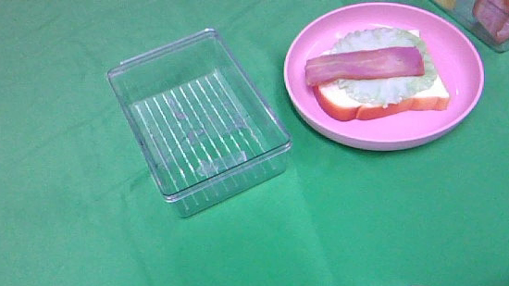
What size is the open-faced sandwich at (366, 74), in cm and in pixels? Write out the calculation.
Real size ≈ 13.8 cm
Edge pixels: (307, 82), (434, 65)
Size in pixels = √((434 - 307)² + (82 - 65)²) = 128 px
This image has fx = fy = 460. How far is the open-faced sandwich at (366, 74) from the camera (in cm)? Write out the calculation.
Distance from the camera = focal length × real size / size in pixels = 460 × 13.8 / 128 = 49.6 cm
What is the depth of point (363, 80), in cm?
49.2
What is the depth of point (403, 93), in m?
0.484
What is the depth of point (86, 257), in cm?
43.8
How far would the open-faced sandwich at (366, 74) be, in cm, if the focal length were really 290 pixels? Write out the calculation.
Distance from the camera = focal length × real size / size in pixels = 290 × 13.8 / 128 = 31.3 cm
